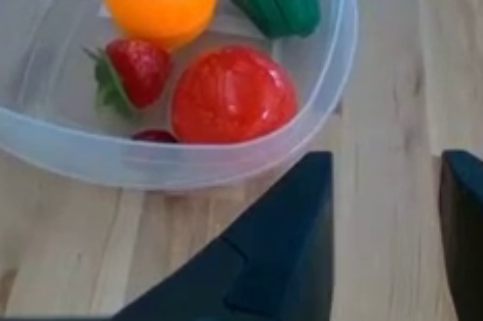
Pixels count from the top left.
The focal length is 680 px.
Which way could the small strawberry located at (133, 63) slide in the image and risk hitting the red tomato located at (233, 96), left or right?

right

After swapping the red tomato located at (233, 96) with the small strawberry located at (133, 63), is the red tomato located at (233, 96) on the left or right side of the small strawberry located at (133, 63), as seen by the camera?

left

